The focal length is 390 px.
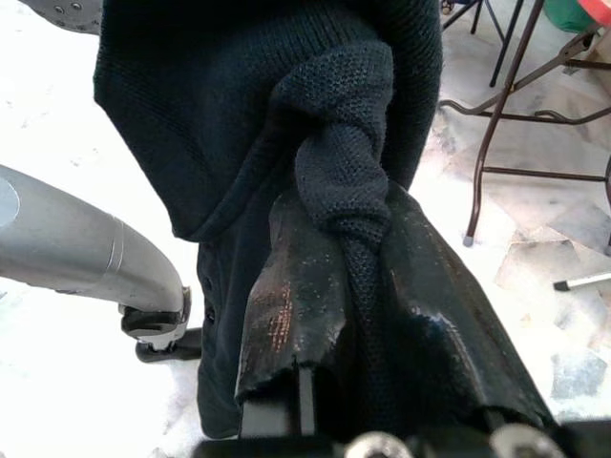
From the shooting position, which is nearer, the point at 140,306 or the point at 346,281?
the point at 346,281

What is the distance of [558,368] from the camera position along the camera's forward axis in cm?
89.3

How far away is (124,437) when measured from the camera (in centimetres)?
75.9

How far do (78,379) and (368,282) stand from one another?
951 mm

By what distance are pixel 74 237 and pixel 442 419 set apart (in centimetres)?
35.0

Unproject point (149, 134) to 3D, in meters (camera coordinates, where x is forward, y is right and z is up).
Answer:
(0.112, -0.046, 0.026)

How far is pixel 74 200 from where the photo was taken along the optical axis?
1.155ft

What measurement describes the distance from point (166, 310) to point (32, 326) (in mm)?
564

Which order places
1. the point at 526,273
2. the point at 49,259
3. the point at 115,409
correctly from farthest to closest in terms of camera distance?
the point at 526,273 → the point at 115,409 → the point at 49,259

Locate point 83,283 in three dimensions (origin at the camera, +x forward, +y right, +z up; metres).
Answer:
(0.361, -0.211, -0.058)

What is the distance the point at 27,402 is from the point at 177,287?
1.811ft

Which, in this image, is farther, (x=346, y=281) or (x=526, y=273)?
(x=526, y=273)

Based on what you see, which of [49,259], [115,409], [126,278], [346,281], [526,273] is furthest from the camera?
[526,273]

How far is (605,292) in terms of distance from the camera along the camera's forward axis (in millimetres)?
1016

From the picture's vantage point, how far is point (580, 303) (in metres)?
0.99

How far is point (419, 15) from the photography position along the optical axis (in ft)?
0.24

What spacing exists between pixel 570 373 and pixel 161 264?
0.94 meters

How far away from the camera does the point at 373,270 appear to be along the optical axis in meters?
0.06

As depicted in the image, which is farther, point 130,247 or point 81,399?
point 81,399

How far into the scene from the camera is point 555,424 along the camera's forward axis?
0.215ft

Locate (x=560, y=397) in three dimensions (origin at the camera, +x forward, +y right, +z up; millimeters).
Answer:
(860, 571, -394)

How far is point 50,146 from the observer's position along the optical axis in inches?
41.44

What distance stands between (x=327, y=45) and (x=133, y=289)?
41.5cm
